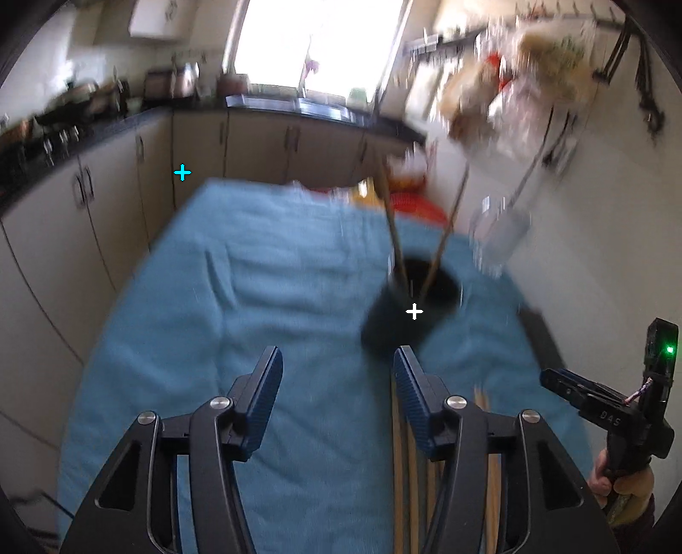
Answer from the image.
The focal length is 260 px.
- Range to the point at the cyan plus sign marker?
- about 1276 mm
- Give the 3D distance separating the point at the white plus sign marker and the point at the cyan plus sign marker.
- about 1620 mm
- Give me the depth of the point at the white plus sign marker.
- about 225 mm
